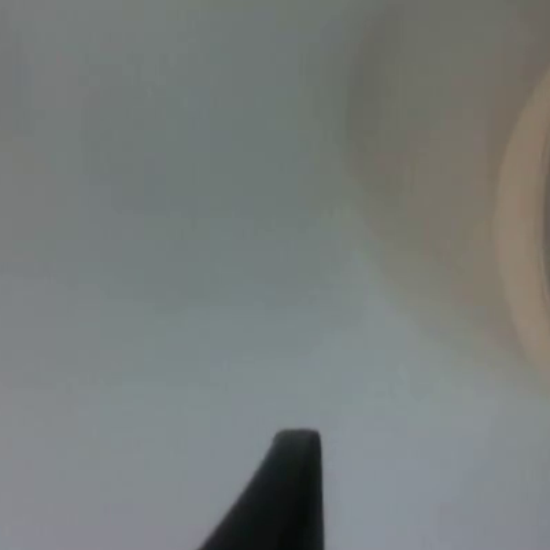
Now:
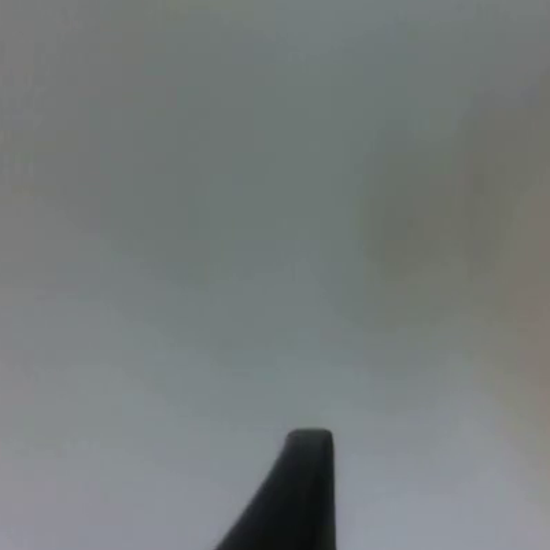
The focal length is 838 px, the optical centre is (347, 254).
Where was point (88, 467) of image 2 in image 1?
[87, 340]
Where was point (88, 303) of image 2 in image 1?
[73, 210]
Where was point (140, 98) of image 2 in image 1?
[97, 40]
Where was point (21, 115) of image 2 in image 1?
[1, 61]
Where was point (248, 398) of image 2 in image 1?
[210, 276]
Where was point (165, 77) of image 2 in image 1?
[115, 22]
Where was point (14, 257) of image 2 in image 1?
[8, 176]
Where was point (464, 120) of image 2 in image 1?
[358, 41]
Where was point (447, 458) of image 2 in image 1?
[371, 311]
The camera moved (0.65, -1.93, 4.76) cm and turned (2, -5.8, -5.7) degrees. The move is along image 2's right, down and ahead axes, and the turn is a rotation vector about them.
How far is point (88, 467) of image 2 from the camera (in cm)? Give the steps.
Same point in image 1: (87, 340)
Lens distortion: small
With the camera's turn undone = (87, 340) rotated by (-2, 5.8, 5.7) degrees = (168, 345)
Disparity in y = 345 - 467 = -122 px
Pixels from centre = 345 - 254 = 91 px
Depth = (focal length * move down - pixels from centre * move ahead) / disparity = (838 * (-1.93) - 91 * 4.76) / (-122) = (-1617.34 - 433.16) / (-122) = -2050.5 / (-122) = 16.8 cm
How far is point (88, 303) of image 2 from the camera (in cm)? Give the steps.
Same point in image 1: (73, 210)
Lens distortion: small
With the camera's turn undone = (73, 210) rotated by (-2, 5.8, 5.7) degrees = (169, 218)
Disparity in y = 218 - 303 = -85 px
Pixels from centre = 218 - 254 = -36 px
Depth = (focal length * move down - pixels from centre * move ahead) / disparity = (838 * (-1.93) - (-36) * 4.76) / (-85) = (-1617.34 - (-171.36)) / (-85) = -1445.98 / (-85) = 17.0 cm
